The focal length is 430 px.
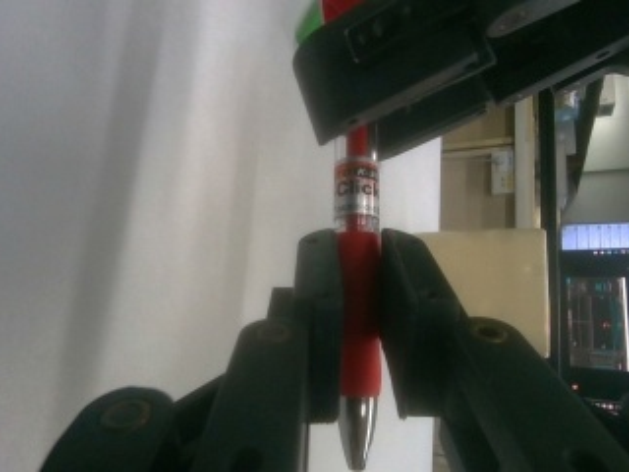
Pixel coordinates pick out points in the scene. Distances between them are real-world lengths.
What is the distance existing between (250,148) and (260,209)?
0.027 m

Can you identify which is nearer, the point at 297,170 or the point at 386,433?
the point at 297,170

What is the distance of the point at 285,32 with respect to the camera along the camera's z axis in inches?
8.22

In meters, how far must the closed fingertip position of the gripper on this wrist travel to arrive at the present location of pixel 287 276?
0.099

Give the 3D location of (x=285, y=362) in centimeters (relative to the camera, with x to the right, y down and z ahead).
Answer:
(-0.4, 1.8, 6.0)

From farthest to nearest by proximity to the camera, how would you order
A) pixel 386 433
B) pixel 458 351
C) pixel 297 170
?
pixel 386 433, pixel 297 170, pixel 458 351

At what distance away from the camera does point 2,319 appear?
9.8 cm

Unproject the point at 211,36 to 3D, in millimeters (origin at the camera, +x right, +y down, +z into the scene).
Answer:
(-39, -75, 161)

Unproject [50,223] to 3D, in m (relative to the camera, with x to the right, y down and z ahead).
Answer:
(-0.066, -0.003, 0.108)

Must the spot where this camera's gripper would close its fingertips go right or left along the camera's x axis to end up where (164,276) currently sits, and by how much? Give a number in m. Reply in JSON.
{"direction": "left", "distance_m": 0.059}

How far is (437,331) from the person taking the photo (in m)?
0.070

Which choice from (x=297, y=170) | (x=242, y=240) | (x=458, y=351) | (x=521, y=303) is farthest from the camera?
(x=521, y=303)

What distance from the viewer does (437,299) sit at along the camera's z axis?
0.070m

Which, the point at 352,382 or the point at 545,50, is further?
the point at 545,50

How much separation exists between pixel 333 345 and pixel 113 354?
0.082m

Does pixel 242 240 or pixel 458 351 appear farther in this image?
pixel 242 240

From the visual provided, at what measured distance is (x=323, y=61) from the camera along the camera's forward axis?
0.080 m

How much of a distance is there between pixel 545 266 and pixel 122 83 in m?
0.256

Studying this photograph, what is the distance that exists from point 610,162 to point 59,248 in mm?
4402

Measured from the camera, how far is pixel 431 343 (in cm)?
7.0

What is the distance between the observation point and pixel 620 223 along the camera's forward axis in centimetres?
326.1

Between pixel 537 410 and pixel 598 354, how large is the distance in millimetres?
1750

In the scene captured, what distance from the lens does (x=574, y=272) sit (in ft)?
4.931

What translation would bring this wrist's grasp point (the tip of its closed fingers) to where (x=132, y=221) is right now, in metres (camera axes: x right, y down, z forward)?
(-0.065, -0.011, 0.017)

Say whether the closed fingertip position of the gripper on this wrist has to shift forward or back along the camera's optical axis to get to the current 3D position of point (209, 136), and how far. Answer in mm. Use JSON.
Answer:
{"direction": "forward", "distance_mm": 48}

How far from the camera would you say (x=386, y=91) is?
0.248ft

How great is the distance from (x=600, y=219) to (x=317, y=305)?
417.7 centimetres
